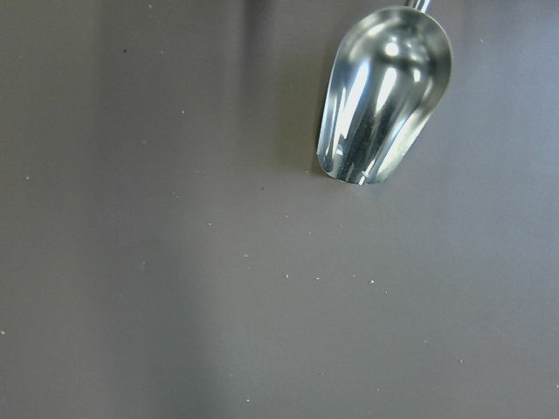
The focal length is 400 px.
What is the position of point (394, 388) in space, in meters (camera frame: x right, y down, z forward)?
(0.112, 0.177, 0.396)

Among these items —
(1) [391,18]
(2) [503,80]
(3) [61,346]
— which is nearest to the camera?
(1) [391,18]

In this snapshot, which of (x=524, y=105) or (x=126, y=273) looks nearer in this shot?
(x=126, y=273)

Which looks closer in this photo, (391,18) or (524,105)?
(391,18)

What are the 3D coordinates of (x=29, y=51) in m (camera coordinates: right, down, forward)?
(-0.213, -0.133, 0.341)

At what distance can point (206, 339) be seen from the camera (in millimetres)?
374

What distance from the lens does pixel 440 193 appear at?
38.8cm

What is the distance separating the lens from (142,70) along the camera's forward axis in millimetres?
352

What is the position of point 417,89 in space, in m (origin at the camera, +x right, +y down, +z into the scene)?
(0.117, -0.102, 0.347)

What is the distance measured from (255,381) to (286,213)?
0.162 metres

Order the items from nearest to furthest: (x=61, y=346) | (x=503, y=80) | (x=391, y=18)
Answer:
1. (x=391, y=18)
2. (x=61, y=346)
3. (x=503, y=80)

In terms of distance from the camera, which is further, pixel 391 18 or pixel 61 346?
pixel 61 346

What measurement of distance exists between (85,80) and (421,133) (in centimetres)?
30.6

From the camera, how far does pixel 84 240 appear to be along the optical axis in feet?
1.170

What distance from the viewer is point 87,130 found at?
0.351 m

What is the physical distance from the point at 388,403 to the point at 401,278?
126mm

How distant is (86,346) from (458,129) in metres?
0.399

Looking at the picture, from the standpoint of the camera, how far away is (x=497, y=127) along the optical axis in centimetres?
38.8

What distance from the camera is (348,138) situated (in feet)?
1.171

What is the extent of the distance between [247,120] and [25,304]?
0.837ft

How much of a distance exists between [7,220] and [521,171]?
0.477 m

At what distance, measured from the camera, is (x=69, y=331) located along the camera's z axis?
0.361 metres

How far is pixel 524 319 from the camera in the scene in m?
0.406
